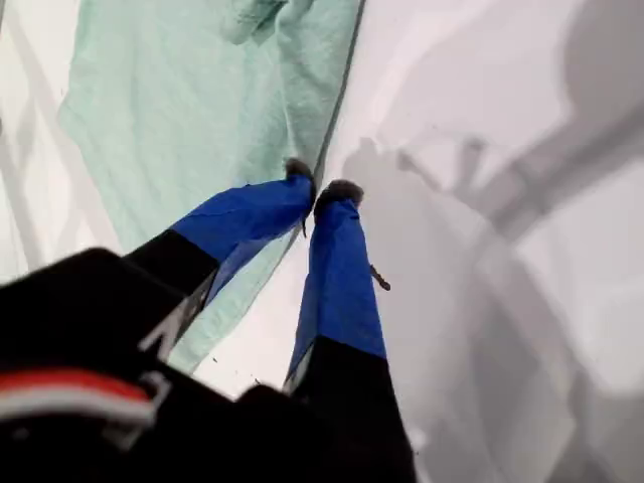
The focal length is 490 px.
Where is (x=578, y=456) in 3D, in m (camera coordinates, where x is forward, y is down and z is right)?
(0.141, 0.061, 0.073)

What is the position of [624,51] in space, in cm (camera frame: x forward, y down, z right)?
(11.8, -4.5, 7.2)

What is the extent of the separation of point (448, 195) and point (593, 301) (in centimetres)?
5.0

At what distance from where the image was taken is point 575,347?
0.14m

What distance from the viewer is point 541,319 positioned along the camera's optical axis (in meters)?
0.14

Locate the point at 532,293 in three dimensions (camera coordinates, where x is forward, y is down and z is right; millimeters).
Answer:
(143, 15, 62)

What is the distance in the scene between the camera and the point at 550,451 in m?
0.15

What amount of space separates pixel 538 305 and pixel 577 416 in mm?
32

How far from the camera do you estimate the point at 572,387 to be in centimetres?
14.0

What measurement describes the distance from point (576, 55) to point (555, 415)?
3.89 inches

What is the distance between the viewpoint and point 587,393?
137 mm

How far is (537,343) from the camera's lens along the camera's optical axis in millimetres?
144

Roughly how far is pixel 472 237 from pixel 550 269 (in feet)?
0.08

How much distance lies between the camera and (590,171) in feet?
0.42

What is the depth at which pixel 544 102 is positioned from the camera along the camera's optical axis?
0.13 metres

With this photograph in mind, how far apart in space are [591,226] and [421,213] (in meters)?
0.05

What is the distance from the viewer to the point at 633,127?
0.391 ft

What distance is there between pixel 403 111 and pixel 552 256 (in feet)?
0.21
